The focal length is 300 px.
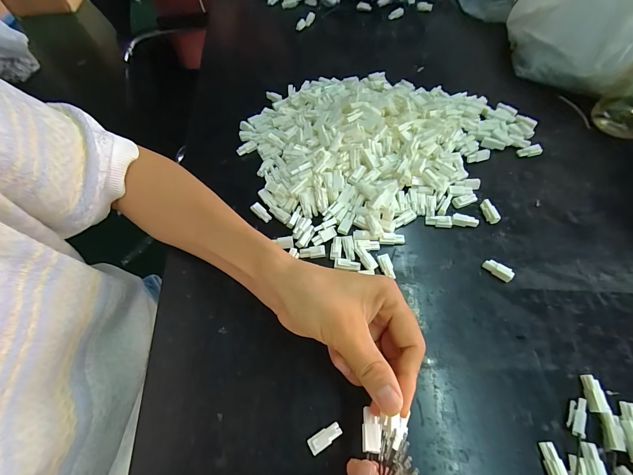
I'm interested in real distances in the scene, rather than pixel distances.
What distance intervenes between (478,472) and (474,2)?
2.126ft

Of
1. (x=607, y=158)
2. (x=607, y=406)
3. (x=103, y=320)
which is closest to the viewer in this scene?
(x=607, y=406)

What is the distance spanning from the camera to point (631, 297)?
10.51 inches

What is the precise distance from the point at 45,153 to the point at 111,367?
187 mm

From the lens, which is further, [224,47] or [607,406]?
[224,47]

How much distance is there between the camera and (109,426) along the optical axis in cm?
25.1

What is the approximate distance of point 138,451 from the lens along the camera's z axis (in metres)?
0.220

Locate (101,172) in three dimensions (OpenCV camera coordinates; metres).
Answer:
(-0.177, -0.054, 0.248)

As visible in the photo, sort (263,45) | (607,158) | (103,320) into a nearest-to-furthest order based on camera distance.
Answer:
(103,320) < (607,158) < (263,45)

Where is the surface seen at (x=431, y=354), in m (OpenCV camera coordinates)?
(0.096, 0.097, 0.249)

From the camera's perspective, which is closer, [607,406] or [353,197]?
[607,406]

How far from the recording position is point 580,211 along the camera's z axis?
0.315 m

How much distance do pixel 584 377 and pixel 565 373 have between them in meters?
0.012

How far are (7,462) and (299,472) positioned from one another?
175 millimetres

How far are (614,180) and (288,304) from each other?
1.284 feet

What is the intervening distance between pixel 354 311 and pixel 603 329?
0.752 ft

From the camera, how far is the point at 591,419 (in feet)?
0.725

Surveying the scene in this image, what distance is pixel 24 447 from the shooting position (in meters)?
0.185

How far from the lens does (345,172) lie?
13.20 inches

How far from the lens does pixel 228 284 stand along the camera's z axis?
0.291 meters

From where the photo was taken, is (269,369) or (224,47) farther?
(224,47)

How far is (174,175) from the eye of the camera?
28.9 cm

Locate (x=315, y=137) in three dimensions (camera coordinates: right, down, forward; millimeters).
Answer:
(-1, -120, 360)
